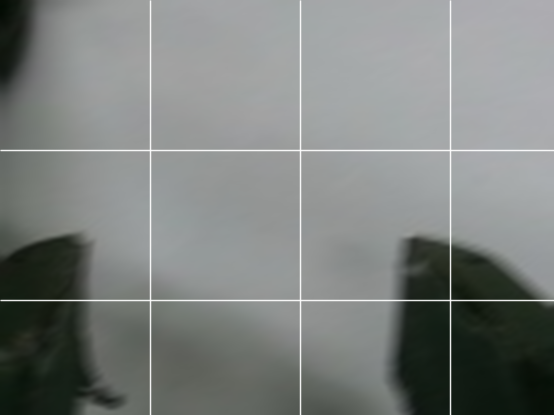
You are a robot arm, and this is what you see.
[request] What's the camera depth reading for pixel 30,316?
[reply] 7.4 cm.
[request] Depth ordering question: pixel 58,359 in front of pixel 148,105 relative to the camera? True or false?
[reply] True.
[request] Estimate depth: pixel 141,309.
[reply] 13.6 cm.
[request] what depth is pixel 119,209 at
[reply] 14.6 cm.
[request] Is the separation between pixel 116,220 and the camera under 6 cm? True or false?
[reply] False.
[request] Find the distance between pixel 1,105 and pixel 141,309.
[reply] 5.8 cm.
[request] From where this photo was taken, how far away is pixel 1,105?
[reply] 16.1 cm.
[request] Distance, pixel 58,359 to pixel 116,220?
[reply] 7.1 cm.
